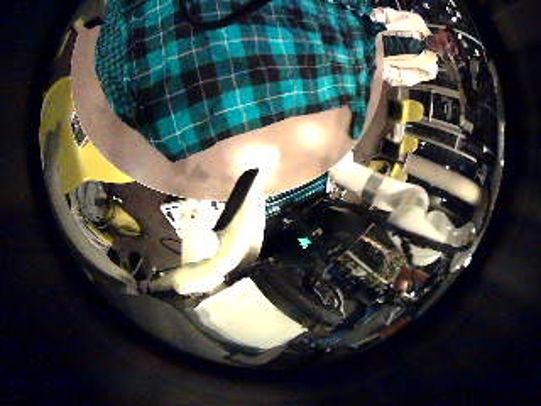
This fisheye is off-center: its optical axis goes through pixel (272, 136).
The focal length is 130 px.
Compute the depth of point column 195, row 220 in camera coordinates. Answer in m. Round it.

0.21

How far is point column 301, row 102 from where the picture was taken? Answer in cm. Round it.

19

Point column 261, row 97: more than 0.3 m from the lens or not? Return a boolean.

false

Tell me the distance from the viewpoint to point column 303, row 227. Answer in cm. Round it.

29

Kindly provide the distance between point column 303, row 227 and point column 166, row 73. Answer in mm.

408

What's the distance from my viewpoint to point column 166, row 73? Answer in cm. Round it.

11

